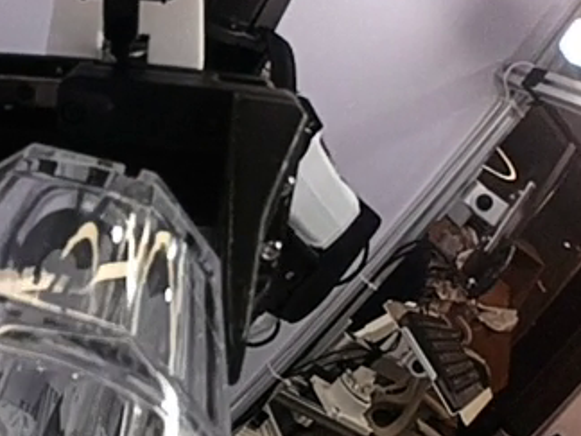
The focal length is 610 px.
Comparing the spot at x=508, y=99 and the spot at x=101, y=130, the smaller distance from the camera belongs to the spot at x=101, y=130.
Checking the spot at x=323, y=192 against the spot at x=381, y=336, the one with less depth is the spot at x=323, y=192.
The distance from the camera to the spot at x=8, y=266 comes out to 0.092 m.
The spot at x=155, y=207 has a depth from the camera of 0.114 m.
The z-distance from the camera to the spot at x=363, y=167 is 0.765 m.
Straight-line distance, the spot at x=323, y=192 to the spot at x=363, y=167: 0.313 m.
